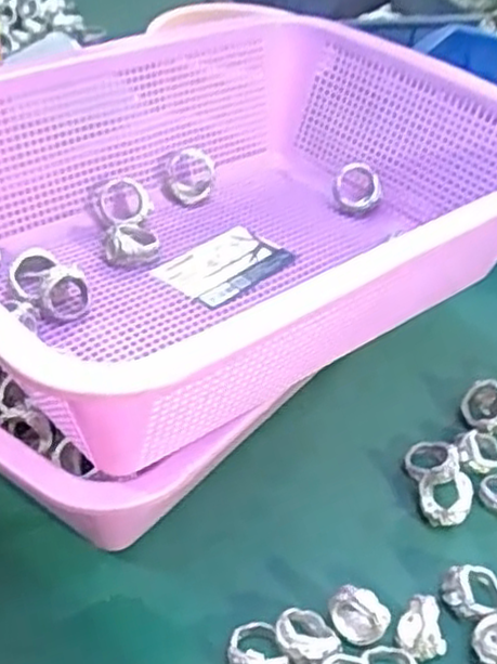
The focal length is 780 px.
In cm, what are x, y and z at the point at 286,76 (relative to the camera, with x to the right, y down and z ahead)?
(2.2, -15.4, 49.1)

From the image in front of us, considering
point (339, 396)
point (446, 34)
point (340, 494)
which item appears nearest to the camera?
point (340, 494)

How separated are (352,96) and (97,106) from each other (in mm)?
147

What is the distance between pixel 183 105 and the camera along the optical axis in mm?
477

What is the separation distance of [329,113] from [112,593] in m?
0.307

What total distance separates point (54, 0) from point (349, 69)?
54.2cm

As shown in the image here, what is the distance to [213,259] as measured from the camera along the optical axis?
1.344 feet

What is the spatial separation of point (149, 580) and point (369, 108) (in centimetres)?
29.3

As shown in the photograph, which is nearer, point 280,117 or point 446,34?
point 280,117

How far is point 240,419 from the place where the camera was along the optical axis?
32.3 cm

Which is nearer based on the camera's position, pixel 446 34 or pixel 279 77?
pixel 279 77

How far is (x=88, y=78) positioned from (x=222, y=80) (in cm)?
9.9

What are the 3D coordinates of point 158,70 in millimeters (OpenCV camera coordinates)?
(-50, -142, 441)

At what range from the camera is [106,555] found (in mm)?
358

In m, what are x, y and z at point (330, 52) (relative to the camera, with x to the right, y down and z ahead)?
(0.048, -0.164, 0.481)

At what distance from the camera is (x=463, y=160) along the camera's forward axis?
0.429 m

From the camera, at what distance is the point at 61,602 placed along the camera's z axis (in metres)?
0.338

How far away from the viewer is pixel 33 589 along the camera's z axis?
343mm

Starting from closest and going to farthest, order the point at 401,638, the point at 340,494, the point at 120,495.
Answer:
1. the point at 120,495
2. the point at 401,638
3. the point at 340,494

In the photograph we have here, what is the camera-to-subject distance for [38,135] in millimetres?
428

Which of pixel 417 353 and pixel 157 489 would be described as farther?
pixel 417 353

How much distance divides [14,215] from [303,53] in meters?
0.199

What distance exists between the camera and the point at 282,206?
0.481 meters
